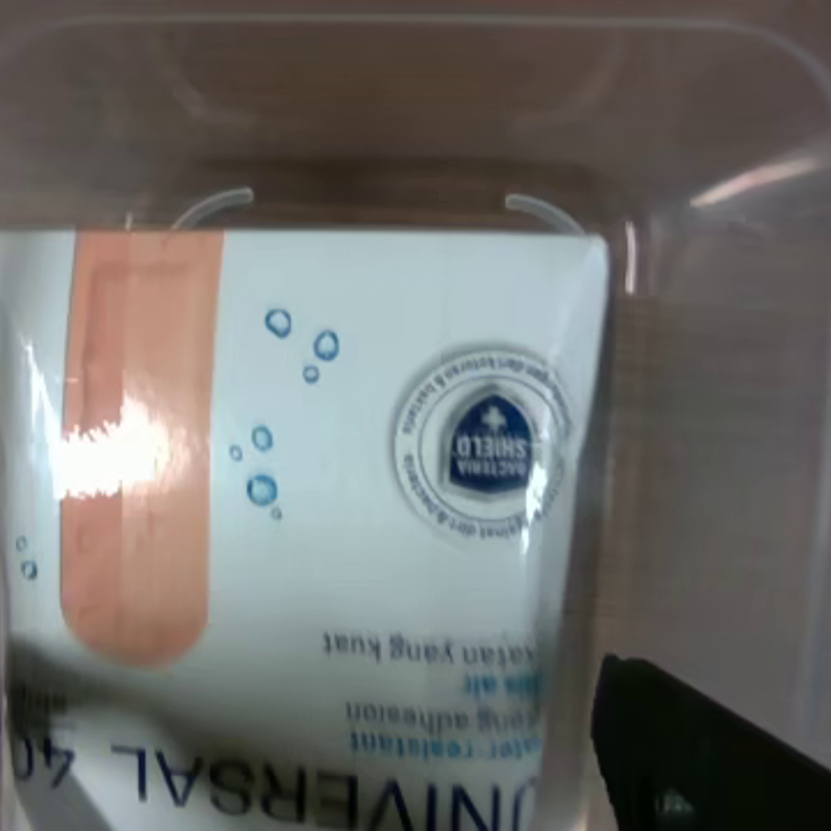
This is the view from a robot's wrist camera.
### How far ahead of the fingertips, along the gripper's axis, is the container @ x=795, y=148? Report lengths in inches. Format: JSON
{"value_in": 4.0}

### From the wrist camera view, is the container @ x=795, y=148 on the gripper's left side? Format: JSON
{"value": false}

